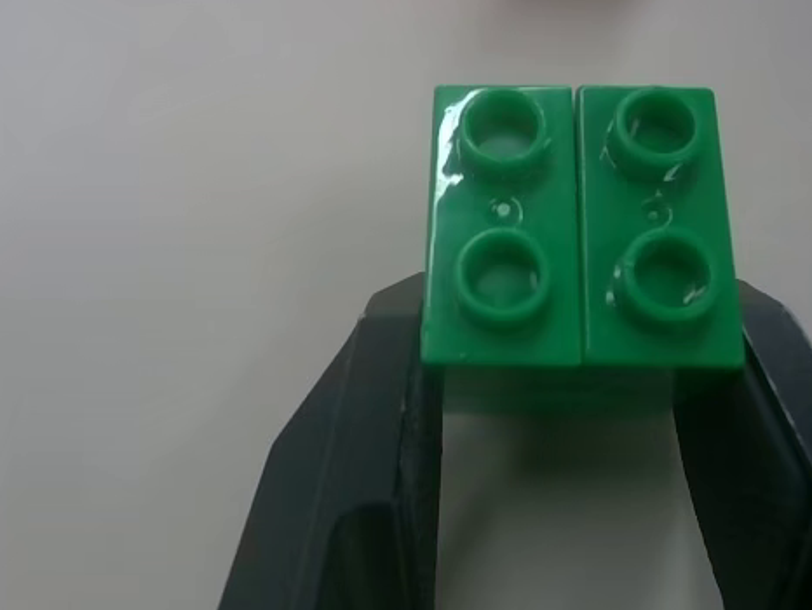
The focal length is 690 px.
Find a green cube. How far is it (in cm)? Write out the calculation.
Pixel: (502, 201)
Endpoints: (500, 88), (500, 365)
Apparent span = 365 − 88 = 277 px
True span ≈ 3.1 cm
Distance = focal length × true span / apparent span = 690 × 3.1 / 277 = 7.7 cm
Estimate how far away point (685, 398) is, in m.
0.084
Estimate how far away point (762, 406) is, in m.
0.067
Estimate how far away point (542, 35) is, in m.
0.134
